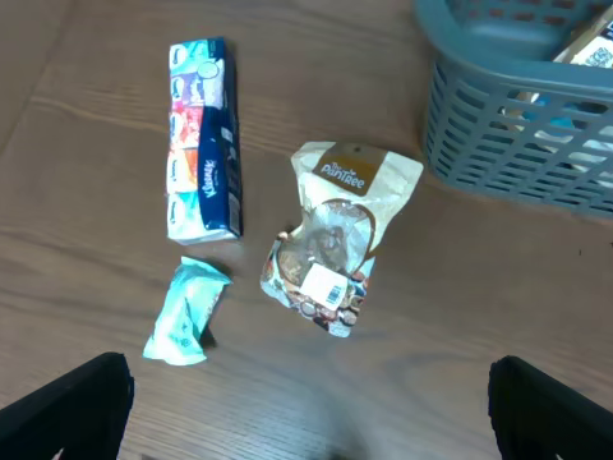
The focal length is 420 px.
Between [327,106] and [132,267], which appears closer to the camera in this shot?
[132,267]

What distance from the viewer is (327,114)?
55.5 centimetres

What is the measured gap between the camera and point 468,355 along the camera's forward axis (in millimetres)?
455

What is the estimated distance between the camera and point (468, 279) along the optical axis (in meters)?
0.477

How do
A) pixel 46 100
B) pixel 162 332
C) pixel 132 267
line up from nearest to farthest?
pixel 162 332, pixel 132 267, pixel 46 100

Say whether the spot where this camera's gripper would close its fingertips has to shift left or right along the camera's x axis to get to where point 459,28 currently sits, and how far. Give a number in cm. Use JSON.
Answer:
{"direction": "right", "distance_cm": 9.1}

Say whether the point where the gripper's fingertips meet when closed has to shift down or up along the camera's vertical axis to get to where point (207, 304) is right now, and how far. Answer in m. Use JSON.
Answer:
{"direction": "down", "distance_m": 0.051}

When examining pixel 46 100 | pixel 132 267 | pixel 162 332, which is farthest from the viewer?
pixel 46 100

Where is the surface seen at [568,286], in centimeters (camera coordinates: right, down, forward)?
(29.6, 6.4, 46.3)

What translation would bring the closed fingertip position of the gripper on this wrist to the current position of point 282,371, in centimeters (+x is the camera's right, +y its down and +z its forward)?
(-2.6, 12.6, 37.5)

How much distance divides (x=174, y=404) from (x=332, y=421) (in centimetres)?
18.1

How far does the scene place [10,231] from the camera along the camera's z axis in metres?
0.554

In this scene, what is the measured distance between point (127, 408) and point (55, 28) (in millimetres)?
739

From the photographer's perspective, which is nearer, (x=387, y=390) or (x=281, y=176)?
(x=387, y=390)

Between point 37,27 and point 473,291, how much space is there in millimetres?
744

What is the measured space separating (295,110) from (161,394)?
39.2cm

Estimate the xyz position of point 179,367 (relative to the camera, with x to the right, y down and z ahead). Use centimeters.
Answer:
(-14.9, 16.0, 48.3)

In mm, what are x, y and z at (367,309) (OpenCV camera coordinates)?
(70, 92, 479)

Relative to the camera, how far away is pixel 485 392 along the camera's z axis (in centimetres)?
44.3

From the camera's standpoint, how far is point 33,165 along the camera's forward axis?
0.579 meters

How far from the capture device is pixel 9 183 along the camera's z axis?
575 mm

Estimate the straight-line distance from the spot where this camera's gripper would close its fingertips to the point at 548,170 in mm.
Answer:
371

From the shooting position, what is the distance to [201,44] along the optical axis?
0.536 meters

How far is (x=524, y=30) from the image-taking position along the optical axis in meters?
0.527

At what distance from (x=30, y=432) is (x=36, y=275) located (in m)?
0.561

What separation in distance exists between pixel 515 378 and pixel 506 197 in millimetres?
456
